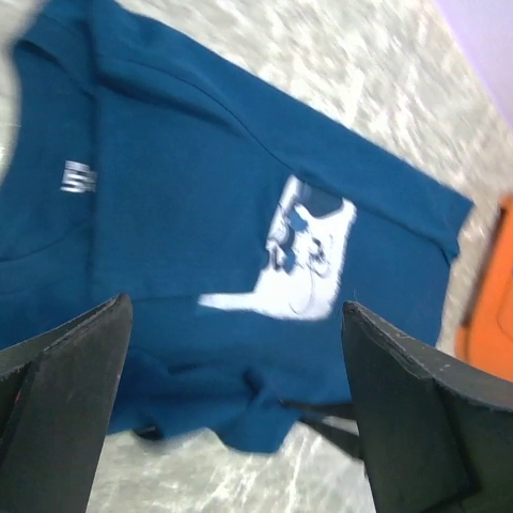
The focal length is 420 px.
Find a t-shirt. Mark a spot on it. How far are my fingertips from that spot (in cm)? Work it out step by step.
Where the fingertips would meet: at (235, 309), depth ≈ 14.9 cm
T-shirt: at (169, 181), depth ≈ 34.5 cm
Ahead = object depth − fingertip depth = 34.5 − 14.9 = 19.6 cm
Right of the fingertips ≈ -6.2 cm
Down from the fingertips ≈ -8.2 cm
Distance = √(ahead² + right² + down²) = √(19.6² + (-6.2)² + (-8.2)²) = 22.1 cm
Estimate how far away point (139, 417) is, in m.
0.328
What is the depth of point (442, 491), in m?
0.071
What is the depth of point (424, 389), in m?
0.077
